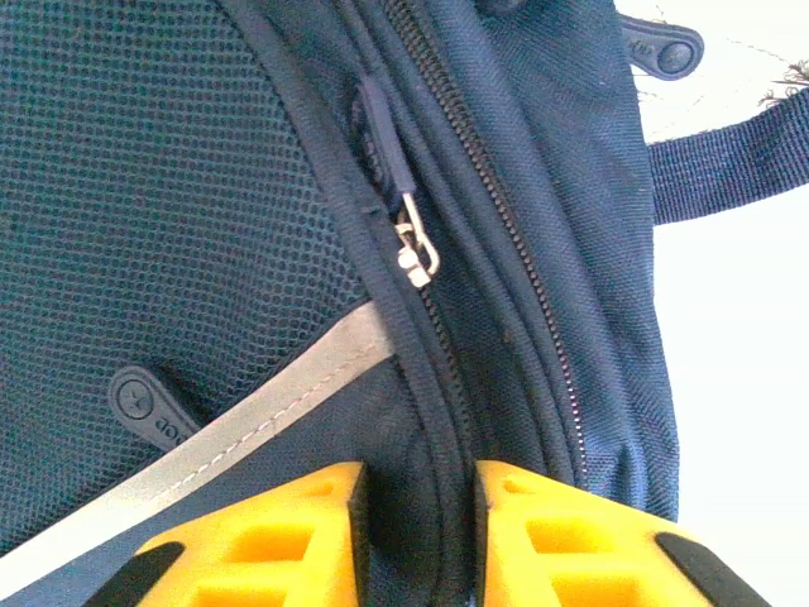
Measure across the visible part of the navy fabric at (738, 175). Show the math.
True size: about 2.2 cm
Endpoints: (722, 129), (748, 203)
Apparent size = sqrt((748 - 722)^2 + (203 - 129)^2) = 78 px
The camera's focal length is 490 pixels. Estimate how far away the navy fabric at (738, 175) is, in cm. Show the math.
Distance = focal length * true size / apparent size = 490 * 2.2 / 78 = 13.8 cm
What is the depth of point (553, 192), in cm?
10.1
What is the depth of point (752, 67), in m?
0.134
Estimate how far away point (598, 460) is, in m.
0.110
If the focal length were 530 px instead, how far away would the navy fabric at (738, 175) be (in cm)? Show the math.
Distance = focal length * true size / apparent size = 530 * 2.2 / 78 = 14.9 cm
